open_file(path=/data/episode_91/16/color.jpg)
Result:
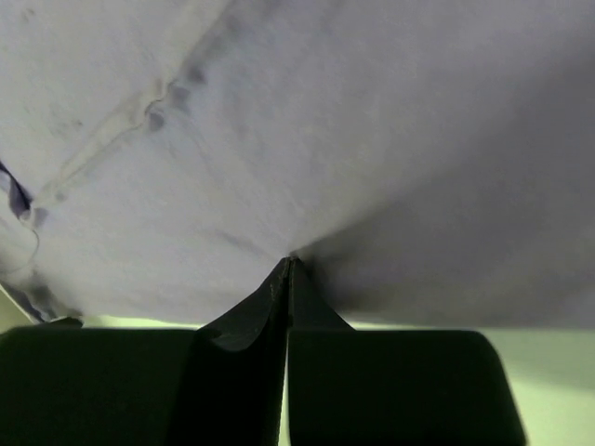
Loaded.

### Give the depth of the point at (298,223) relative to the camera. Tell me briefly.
The depth is 0.133 meters.

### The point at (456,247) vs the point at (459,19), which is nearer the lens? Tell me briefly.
The point at (459,19) is closer.

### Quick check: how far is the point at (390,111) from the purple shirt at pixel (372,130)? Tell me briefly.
My estimate is 0.008 meters.

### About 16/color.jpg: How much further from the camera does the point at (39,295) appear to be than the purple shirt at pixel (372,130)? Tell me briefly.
0.325 meters behind.

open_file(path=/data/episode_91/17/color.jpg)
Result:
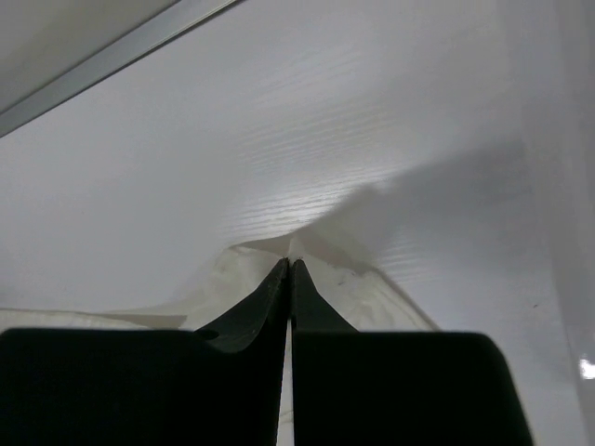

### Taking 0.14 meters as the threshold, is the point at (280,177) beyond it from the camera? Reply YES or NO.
YES

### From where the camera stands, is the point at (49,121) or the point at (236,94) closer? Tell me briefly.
The point at (236,94).

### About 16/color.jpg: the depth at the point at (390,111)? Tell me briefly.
Depth: 0.091 meters.

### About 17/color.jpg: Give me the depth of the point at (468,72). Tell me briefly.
Close to 0.201 meters.

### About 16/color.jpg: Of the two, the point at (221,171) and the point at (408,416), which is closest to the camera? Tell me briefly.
The point at (408,416) is closer.

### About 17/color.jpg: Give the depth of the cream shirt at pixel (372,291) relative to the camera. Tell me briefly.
Roughly 0.252 meters from the viewpoint.

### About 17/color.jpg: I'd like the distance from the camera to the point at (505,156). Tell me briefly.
The camera is 0.203 meters from the point at (505,156).

